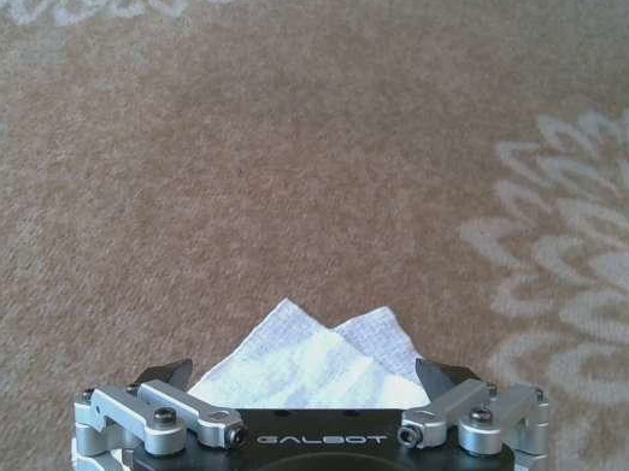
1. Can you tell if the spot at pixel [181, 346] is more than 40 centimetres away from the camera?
no
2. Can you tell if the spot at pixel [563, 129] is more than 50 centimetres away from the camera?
no
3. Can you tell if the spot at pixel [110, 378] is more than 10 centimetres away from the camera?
yes
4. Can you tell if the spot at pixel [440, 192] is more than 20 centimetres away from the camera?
yes
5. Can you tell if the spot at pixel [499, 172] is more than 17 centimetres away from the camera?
yes
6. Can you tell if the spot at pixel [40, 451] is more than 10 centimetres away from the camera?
yes
